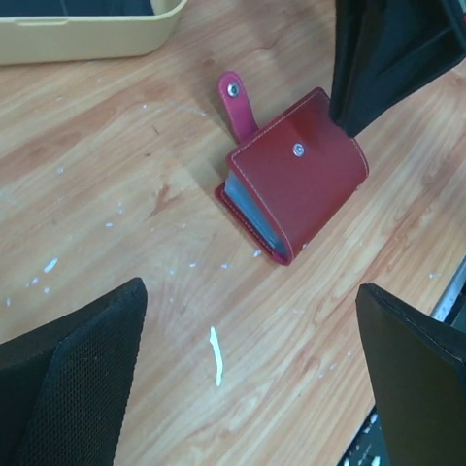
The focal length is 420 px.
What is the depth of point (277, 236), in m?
0.265
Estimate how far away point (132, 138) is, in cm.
26.0
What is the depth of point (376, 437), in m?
0.291
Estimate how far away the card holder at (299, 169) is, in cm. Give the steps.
Physical size ~ 11.6 cm
Edge pixels: (218, 86), (333, 214)
Size in the image = sqrt((333 - 218)**2 + (214 - 86)**2) = 172 px
Distance = focal length * physical size / size in the image = 420 * 11.6 / 172 = 28.3 cm
